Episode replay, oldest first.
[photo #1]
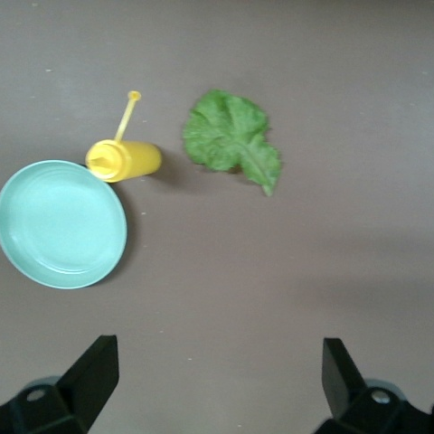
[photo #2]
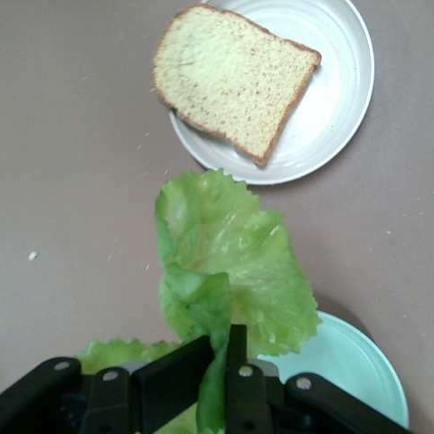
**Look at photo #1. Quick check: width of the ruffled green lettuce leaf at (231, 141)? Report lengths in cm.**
14.6

